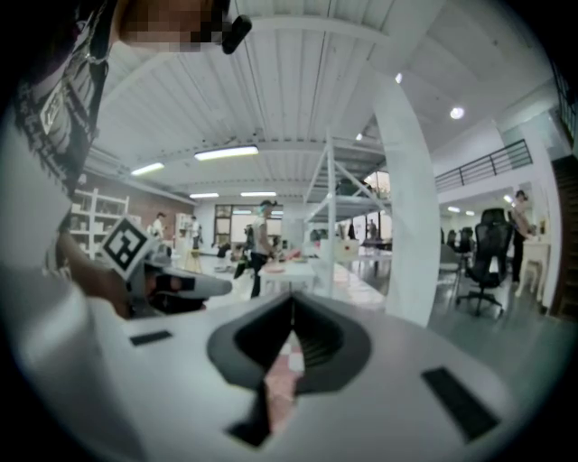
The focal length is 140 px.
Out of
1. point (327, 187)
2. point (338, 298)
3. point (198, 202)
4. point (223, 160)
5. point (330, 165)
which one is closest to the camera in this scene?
point (330, 165)

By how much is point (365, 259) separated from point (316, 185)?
124.7cm

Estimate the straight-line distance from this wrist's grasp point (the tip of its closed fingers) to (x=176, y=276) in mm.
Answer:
150

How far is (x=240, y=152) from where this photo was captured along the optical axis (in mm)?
2034

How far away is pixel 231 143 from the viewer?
2.257m

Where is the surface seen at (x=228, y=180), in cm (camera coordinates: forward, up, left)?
(402.2, 153.1, 214.8)

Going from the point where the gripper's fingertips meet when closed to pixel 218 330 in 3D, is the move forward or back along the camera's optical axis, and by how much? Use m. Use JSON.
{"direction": "back", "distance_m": 0.058}

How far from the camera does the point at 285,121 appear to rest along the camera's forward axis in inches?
70.69

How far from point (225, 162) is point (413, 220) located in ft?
12.167

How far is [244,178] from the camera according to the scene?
3969 mm

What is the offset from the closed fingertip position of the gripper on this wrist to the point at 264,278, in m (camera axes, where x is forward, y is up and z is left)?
(1.229, -0.482, 0.303)

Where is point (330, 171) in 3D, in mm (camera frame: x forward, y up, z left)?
(870, 377, -252)

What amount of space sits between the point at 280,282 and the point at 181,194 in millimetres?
4739

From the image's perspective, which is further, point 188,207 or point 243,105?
point 188,207

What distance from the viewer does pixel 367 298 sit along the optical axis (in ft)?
3.413

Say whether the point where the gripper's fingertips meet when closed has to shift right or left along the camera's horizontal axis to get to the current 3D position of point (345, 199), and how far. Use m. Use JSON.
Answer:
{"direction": "right", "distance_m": 0.365}

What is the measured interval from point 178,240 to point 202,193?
2143 mm

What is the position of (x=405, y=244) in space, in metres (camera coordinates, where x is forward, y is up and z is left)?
(0.689, -0.111, -0.686)

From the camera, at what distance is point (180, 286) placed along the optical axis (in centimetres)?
13.9

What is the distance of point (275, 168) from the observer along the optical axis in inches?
134.16

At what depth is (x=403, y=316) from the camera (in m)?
0.615

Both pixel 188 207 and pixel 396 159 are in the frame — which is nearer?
pixel 396 159

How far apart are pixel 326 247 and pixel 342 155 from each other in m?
0.802

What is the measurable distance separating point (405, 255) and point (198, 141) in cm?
342.9

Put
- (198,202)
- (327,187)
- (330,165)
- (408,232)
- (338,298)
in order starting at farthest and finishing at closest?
(198,202) > (327,187) > (338,298) > (330,165) > (408,232)

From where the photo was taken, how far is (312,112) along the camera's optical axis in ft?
5.226

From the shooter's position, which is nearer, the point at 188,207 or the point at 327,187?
the point at 327,187
